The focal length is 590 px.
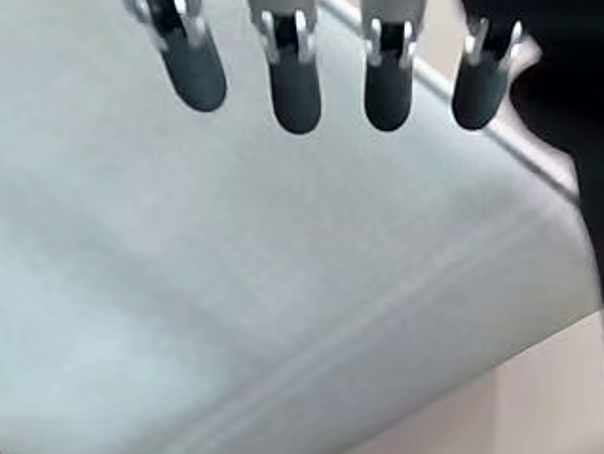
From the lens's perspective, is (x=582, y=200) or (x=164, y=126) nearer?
(x=582, y=200)

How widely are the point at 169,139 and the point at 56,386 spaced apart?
0.699 ft

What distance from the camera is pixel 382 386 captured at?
50.8 cm

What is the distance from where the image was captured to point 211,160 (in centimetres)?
41.0

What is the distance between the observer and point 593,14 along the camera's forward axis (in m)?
0.057

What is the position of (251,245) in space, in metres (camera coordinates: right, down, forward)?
(-0.035, 0.015, 0.432)

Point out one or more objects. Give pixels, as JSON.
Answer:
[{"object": "light grey padded seat", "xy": [130, 238]}]

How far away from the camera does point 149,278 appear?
0.436 metres

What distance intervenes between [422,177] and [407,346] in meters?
0.149

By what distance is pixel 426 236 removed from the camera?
0.437 m

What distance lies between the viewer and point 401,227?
0.433 metres

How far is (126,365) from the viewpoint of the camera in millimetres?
461

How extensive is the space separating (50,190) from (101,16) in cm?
11.1

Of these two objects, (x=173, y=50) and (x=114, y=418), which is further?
(x=114, y=418)

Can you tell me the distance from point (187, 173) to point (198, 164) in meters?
0.010

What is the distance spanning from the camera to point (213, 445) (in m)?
0.508

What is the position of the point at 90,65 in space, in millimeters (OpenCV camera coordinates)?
(-122, -90, 390)
